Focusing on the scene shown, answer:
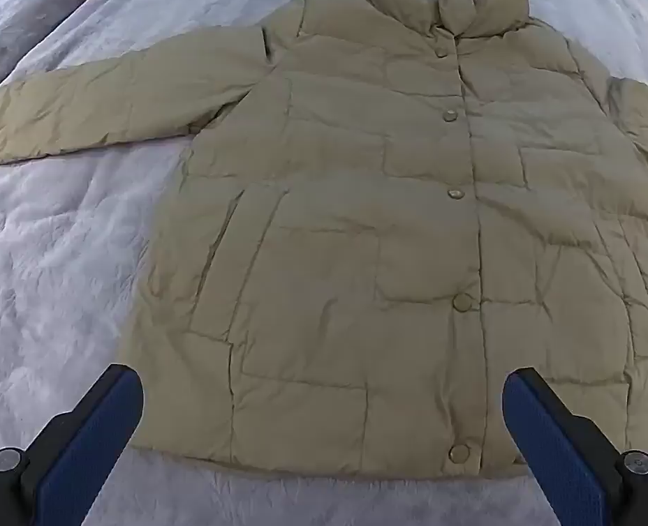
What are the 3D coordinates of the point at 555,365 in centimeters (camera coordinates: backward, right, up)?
(-32.6, 19.7, -8.9)

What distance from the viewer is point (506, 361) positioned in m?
0.329

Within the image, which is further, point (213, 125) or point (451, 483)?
point (213, 125)

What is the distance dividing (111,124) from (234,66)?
0.160 m

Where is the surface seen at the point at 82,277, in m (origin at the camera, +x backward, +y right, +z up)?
(-0.391, -0.243, -0.017)

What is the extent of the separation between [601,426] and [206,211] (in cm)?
40.9

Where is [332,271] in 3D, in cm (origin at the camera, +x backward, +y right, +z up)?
(-36.2, 0.7, -0.7)

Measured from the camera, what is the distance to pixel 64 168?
0.434 m

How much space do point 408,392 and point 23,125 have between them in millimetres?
556

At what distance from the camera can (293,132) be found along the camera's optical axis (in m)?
0.421

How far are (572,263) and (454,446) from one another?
203 millimetres

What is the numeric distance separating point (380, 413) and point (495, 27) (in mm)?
475

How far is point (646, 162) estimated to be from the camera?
410mm

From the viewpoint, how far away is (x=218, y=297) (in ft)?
1.162

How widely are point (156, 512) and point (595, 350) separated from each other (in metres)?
0.406

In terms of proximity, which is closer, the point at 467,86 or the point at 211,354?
the point at 211,354

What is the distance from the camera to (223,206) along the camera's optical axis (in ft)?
1.274

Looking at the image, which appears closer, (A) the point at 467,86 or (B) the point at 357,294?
(B) the point at 357,294

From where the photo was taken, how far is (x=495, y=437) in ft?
1.011

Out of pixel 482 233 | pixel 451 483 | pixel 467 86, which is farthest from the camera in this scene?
pixel 467 86

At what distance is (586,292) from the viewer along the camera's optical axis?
35.2 cm

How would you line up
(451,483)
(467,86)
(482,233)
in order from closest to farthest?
(451,483)
(482,233)
(467,86)

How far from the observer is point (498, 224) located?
38.1 cm
